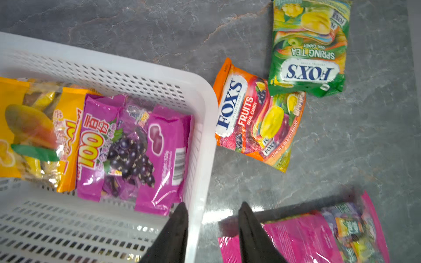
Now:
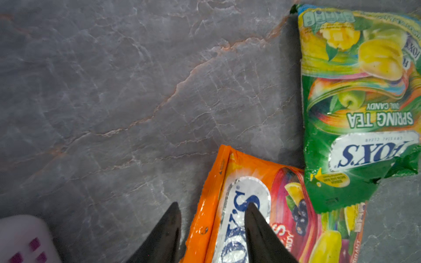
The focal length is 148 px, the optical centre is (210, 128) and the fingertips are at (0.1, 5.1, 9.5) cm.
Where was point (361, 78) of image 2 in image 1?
[301, 31]
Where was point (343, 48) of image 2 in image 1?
[293, 16]
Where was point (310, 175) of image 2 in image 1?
[271, 81]
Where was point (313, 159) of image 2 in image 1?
[273, 71]
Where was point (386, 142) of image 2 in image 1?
[314, 66]
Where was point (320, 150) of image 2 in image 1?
[276, 67]
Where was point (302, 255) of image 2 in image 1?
[260, 114]
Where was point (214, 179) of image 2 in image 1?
[221, 73]
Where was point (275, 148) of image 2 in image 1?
[256, 71]
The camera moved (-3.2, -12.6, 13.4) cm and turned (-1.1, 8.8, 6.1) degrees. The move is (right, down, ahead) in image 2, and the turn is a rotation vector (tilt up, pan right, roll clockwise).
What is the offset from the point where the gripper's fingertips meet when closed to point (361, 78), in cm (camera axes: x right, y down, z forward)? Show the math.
In image 1: (301, 31)
Lens distortion: small
Corrected for the turn = (301, 31) rotated by (1.1, -8.8, -6.1) degrees = (263, 27)
Disparity in x = 263 - 361 = -98 px
Pixels from centre = 263 - 210 = 53 px
Depth = (focal length * move right - pixels from centre * move ahead) / disparity = (148 * (-3.2) - 53 * 13.4) / (-98) = (-473.6 - 710.2) / (-98) = -1183.8 / (-98) = 12.1 cm
Right of the camera ≈ 12.3 cm
Down from the camera ≈ -3.8 cm
From the fingertips = (right, down, depth) - fingertips = (12.3, -3.8, 12.1) - (0.1, 5.1, 9.5) = (12.2, -8.9, 2.6) cm
Between the fingers? no
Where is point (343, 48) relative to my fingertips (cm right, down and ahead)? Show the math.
In image 1: (293, 16)
Lens distortion: small
Corrected for the turn = (293, 16) rotated by (1.1, -8.8, -6.1) degrees = (255, 12)
Disparity in x = 255 - 343 = -88 px
Pixels from centre = 255 - 210 = 45 px
Depth = (focal length * move right - pixels from centre * move ahead) / disparity = (148 * (-3.2) - 45 * 13.4) / (-88) = (-473.6 - 603) / (-88) = -1076.6 / (-88) = 12.2 cm
Right of the camera ≈ 11.0 cm
Down from the camera ≈ -6.1 cm
From the fingertips = (right, down, depth) - fingertips = (11.0, -6.1, 12.2) - (0.1, 5.1, 9.5) = (10.9, -11.2, 2.7) cm
Between the fingers? no
